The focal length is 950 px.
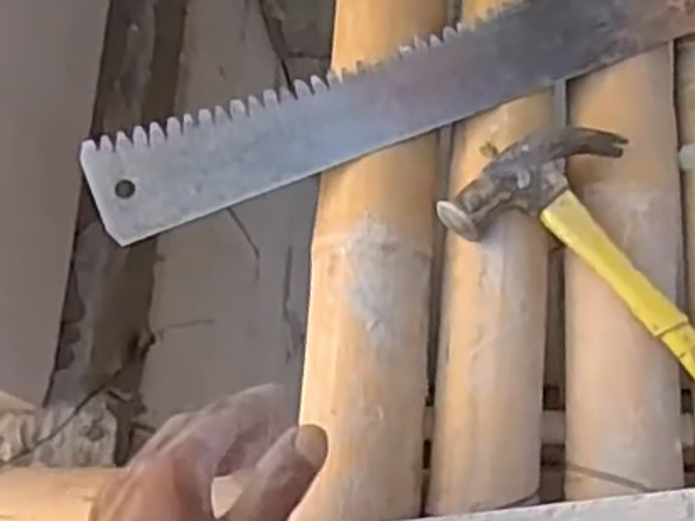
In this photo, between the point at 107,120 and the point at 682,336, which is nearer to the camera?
the point at 682,336

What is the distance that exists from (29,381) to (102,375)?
55 millimetres

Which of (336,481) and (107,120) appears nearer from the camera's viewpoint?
(336,481)

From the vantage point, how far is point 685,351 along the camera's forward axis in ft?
1.728

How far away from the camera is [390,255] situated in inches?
22.19

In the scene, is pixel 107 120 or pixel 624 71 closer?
pixel 624 71

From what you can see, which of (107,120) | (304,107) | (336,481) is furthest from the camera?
(107,120)

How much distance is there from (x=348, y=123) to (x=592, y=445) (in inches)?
9.57

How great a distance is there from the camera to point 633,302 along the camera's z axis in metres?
0.538

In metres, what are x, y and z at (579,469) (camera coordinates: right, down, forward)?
(0.136, 0.123, 0.543)

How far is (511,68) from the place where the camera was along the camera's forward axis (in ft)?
1.945

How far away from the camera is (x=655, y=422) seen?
0.533 meters

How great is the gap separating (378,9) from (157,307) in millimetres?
415

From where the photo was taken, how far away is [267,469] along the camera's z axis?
0.411 meters

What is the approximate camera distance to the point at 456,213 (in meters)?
0.545

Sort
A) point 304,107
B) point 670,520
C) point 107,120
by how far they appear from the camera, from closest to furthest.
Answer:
point 670,520, point 304,107, point 107,120

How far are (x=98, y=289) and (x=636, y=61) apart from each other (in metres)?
0.443

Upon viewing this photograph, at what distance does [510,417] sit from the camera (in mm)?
547

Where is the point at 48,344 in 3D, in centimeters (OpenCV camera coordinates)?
(-21.9, 6.3, 74.4)

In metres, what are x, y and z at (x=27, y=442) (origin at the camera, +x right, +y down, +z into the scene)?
(-0.230, 0.133, 0.732)

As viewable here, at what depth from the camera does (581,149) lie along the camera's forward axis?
0.570 meters

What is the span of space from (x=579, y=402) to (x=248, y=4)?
0.800 meters

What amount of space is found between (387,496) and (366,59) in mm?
266
